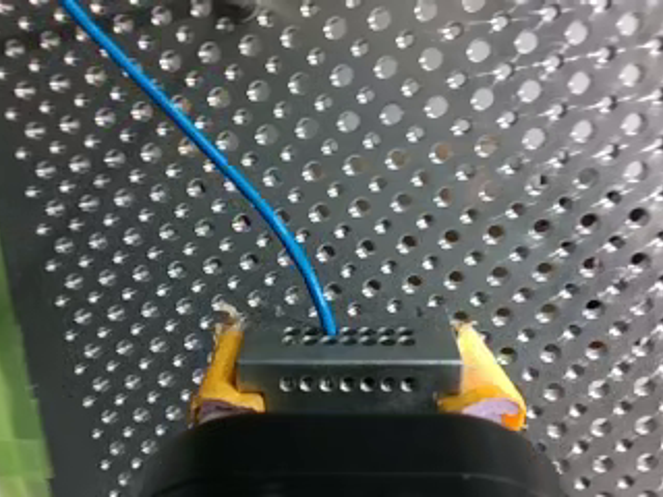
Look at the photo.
<question>Which has the lower depth value, the spot at pixel x=50, y=448 or the grey connector at x=349, y=363?</question>
<answer>grey connector at x=349, y=363</answer>
<question>Estimate the distance from the camera to the spot at pixel x=355, y=73. Measure in inches. Round it.</question>
<answer>11</answer>
<question>For this image, is the camera closer to the spot at pixel x=577, y=390 or not, when compared with the spot at pixel x=655, y=38? Answer yes or no.</question>
<answer>No.</answer>
